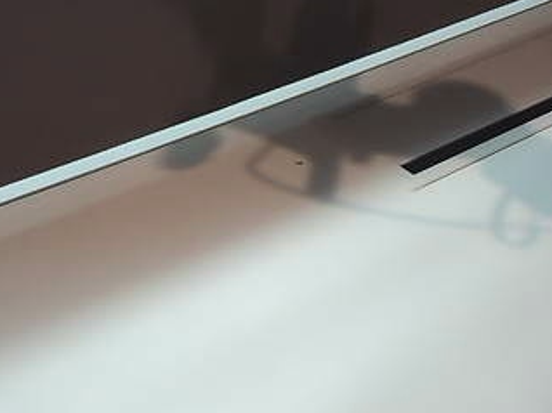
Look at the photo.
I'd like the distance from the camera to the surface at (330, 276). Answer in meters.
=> That's 0.497 meters.
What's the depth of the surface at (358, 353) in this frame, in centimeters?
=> It's 44.6 centimeters away.
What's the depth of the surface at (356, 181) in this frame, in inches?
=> About 22.7 inches from the camera.
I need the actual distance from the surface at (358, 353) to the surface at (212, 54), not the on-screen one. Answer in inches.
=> Approximately 9.9 inches.
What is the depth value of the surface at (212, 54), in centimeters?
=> Estimated at 57.7 centimeters.
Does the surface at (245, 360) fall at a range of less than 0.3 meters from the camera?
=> No.
